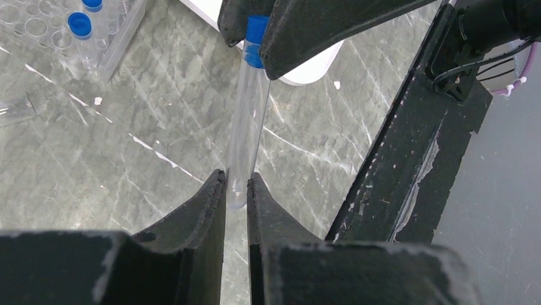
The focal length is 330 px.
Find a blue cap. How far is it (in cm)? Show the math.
Position in the image: (78, 20)
Edge pixels: (79, 12), (79, 38)
Apparent size = 38 - 12 = 26 px
True size: about 1.6 cm
Distance from the camera = focal length * true size / apparent size = 330 * 1.6 / 26 = 20.3 cm
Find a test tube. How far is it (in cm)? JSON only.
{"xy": [254, 82], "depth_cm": 13.3}
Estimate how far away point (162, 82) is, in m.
0.30
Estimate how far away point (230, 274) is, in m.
0.30
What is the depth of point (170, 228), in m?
0.08
